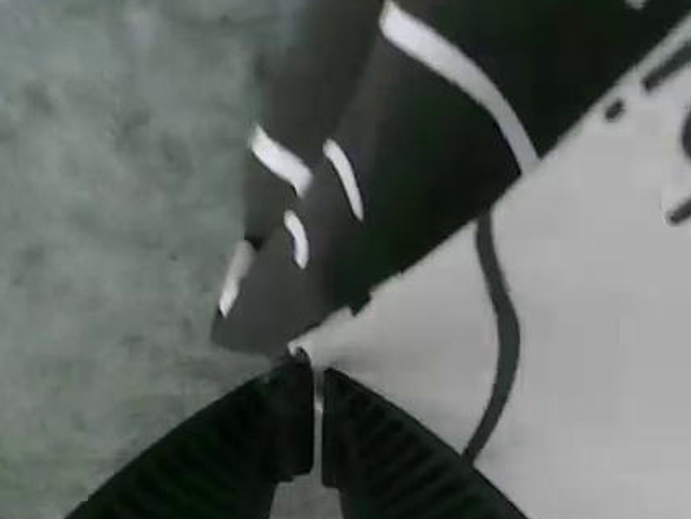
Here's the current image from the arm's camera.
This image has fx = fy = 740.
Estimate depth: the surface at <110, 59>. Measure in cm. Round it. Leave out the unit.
15

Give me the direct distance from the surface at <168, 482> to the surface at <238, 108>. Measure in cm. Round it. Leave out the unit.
8

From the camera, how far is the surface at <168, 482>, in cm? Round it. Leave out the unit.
10

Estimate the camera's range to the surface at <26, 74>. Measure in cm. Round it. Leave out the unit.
15

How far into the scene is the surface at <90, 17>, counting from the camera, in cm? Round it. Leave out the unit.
14

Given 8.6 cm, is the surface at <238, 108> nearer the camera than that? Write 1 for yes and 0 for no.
0

